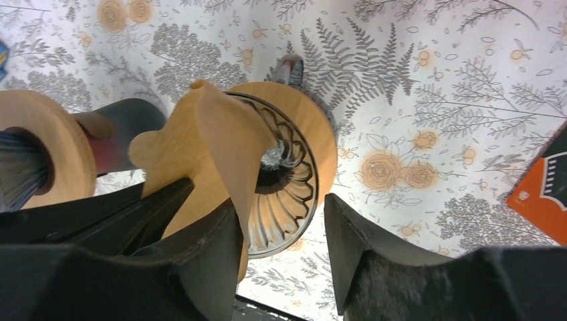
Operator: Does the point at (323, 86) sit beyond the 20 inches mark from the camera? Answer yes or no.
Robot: no
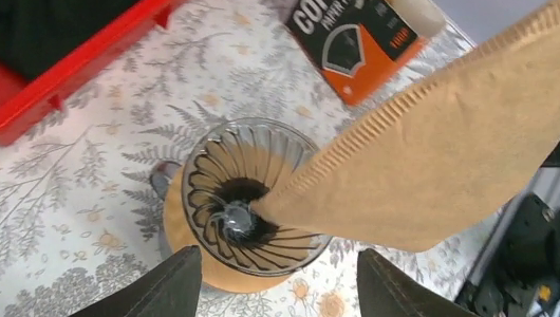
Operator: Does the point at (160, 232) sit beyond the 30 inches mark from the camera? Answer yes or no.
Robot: no
